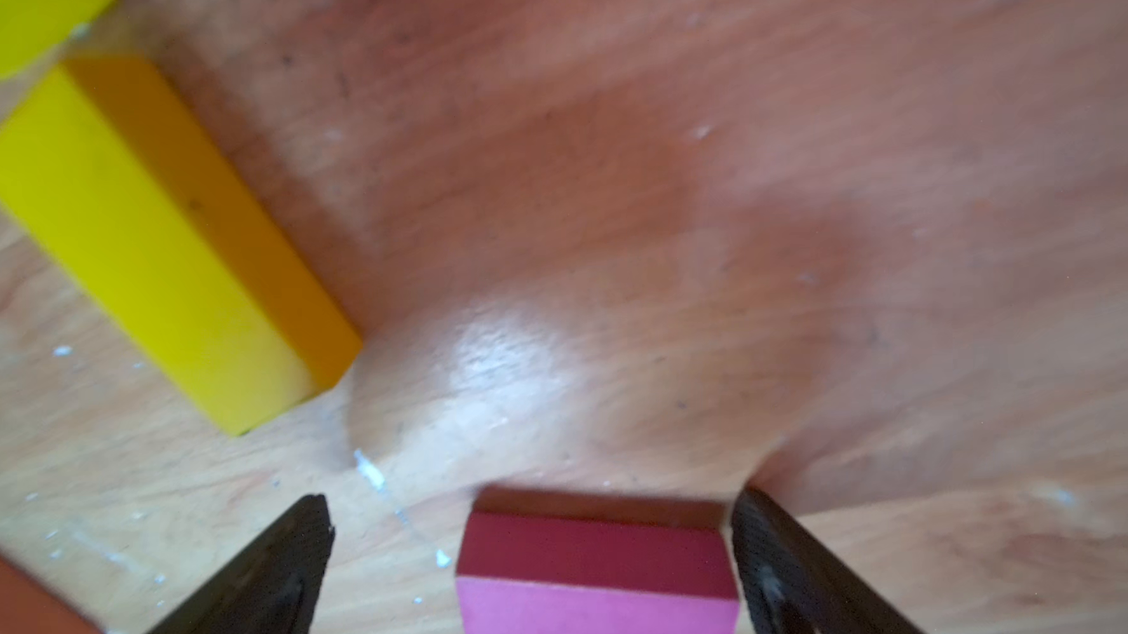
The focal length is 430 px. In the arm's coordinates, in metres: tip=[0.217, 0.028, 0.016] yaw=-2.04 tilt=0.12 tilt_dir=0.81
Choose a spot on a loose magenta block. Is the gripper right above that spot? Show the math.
Loose magenta block: pixel (595, 588)
Spot straight below the gripper: (540, 489)
Offset right in the image ≈ 0.014 m
Offset up in the image ≈ -0.011 m
Image right, in the arm's axes = (cos(yaw), sin(yaw)) = (cos(-2.04), sin(-2.04)) = (-0.452, -0.892)
Image up, in the arm's axes = (-sin(yaw), cos(yaw)) = (0.892, -0.452)
Move = offset right · image right + offset up · image up = 0.014 · (-0.452, -0.892) + (-0.011) · (0.892, -0.452) = (-0.016, -0.008) m
New position = tip + move = (0.217, 0.028) + (-0.016, -0.008) = (0.201, 0.020) m
Length of the move = √((-0.016)² + (-0.008)²) = 0.018 m
Lined up (within 0.02 m)? 0.018 < 0.02, so yes
